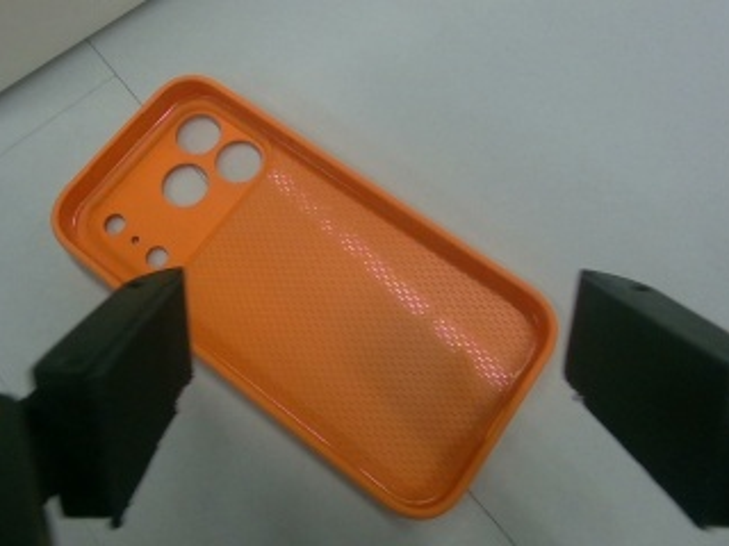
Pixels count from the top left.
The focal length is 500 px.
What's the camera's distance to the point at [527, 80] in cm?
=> 18.3
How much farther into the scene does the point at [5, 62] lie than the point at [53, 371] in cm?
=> 10.9
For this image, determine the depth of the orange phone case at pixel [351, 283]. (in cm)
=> 15.9
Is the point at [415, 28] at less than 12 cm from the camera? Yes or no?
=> no
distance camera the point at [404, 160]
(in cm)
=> 17.4
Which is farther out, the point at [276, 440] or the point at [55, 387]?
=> point at [276, 440]
